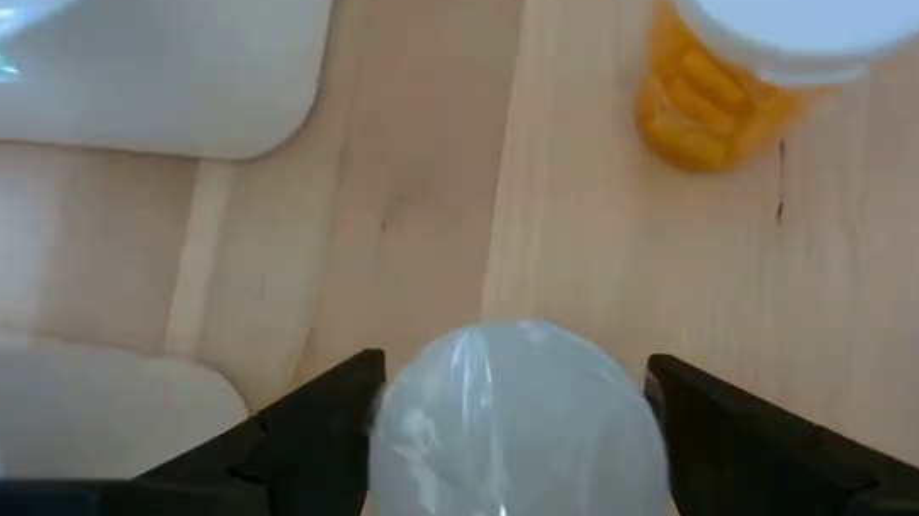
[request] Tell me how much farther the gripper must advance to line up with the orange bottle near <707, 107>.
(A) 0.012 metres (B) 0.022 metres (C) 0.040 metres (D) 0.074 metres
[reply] B
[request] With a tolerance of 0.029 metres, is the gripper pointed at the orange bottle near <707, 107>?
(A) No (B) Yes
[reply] A
